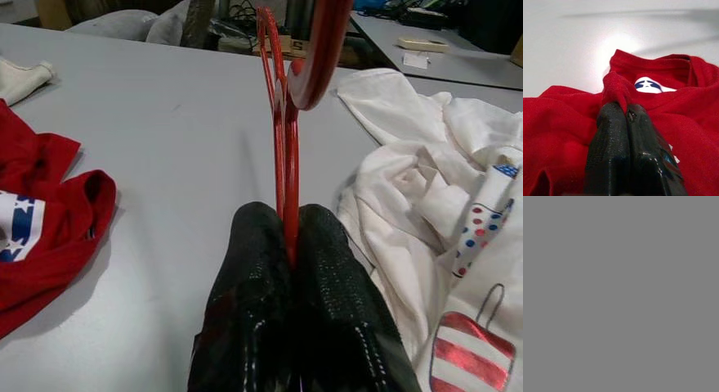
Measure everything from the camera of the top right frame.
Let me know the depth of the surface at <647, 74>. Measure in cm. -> 18cm
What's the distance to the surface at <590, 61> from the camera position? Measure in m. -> 0.22m
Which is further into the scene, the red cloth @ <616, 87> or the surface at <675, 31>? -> the surface at <675, 31>
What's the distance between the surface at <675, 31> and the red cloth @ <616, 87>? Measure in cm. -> 18cm
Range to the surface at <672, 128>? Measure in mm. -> 118mm
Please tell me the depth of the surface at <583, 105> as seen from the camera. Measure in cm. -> 13cm
